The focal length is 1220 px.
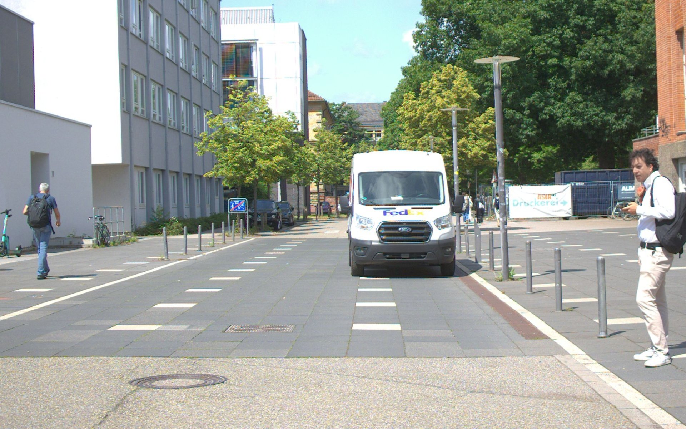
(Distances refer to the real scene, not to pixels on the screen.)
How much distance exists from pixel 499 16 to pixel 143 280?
170 feet

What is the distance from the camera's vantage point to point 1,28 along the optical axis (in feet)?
132

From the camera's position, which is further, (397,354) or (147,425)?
(397,354)

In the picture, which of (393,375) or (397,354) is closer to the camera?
(393,375)

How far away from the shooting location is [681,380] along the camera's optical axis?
382 inches

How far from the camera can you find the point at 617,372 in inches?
404

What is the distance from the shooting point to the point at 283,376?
10235mm

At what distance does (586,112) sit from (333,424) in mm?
63089

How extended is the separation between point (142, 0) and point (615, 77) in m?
29.0

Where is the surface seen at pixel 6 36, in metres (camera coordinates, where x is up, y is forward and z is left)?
(5.74, 40.69, 11.11)

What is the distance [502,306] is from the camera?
54.3ft

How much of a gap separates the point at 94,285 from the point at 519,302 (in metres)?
7.59

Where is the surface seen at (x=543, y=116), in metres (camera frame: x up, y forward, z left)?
(5.31, 69.97, -11.58)

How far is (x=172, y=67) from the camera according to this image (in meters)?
62.1

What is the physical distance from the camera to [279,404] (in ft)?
29.2

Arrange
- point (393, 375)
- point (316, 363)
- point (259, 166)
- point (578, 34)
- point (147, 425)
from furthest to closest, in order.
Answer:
point (578, 34), point (259, 166), point (316, 363), point (393, 375), point (147, 425)

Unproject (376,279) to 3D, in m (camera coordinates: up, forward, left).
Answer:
(-1.23, 22.08, -0.64)

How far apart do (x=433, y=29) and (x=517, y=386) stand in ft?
231

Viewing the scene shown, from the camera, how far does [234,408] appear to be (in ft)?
28.4

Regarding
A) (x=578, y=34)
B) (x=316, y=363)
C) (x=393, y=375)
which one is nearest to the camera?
(x=393, y=375)

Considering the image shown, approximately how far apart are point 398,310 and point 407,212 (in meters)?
6.81

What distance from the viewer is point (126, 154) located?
5177cm
